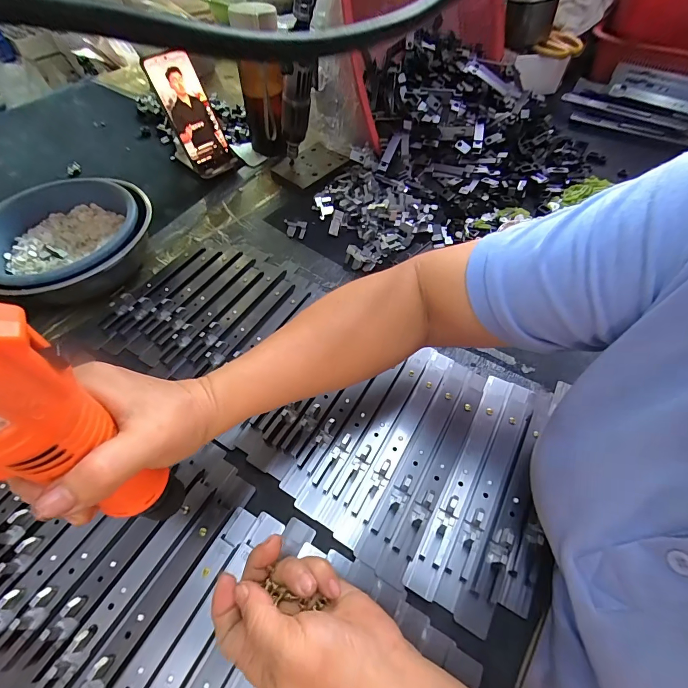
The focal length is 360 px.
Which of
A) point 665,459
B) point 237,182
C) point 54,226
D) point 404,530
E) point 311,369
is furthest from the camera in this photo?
point 237,182

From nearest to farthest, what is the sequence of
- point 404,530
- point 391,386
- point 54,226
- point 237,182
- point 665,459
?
point 665,459
point 404,530
point 391,386
point 54,226
point 237,182

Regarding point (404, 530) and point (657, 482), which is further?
point (404, 530)

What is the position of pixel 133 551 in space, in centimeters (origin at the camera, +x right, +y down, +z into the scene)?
(-17.3, 17.1, 29.4)

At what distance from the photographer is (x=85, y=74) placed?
2014mm

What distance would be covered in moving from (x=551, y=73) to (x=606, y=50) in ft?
0.432

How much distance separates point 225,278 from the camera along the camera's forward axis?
18.85 inches

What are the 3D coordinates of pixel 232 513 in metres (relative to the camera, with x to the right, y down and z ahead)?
(-0.099, 0.151, 0.319)

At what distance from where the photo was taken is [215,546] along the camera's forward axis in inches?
11.64

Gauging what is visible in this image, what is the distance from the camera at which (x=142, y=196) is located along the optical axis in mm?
509

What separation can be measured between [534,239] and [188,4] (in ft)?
4.983

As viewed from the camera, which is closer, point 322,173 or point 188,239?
point 188,239

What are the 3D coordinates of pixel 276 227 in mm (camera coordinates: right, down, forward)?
(-105, -182, 558)

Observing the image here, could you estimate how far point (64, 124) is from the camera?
2.429ft

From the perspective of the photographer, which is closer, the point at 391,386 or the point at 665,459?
the point at 665,459

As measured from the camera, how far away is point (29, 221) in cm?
50.9

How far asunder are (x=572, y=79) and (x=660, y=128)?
0.769 ft

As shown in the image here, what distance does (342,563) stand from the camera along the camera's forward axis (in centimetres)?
29.6

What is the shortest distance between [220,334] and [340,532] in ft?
0.831

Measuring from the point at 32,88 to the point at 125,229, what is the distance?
7.331 ft

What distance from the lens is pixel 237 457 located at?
350 mm

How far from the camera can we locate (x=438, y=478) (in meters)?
0.315

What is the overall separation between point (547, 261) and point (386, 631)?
24.2 centimetres
